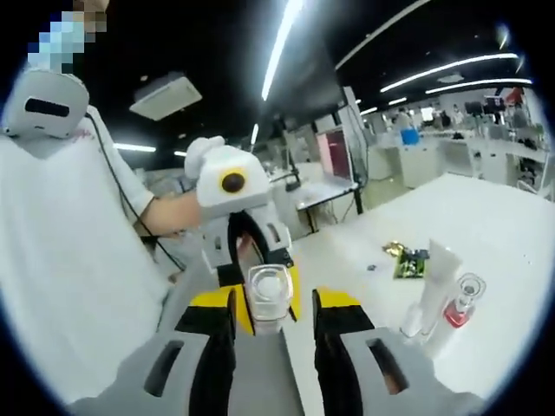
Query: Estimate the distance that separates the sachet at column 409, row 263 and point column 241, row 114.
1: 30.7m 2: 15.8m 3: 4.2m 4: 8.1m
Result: 3: 4.2m
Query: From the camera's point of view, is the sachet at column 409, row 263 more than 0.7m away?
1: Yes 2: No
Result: 2: No
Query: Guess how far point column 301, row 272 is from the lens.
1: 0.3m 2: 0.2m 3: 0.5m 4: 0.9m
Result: 3: 0.5m
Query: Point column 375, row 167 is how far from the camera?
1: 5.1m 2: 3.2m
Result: 2: 3.2m
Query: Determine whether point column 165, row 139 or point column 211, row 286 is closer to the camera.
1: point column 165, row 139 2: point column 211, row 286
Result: 2: point column 211, row 286
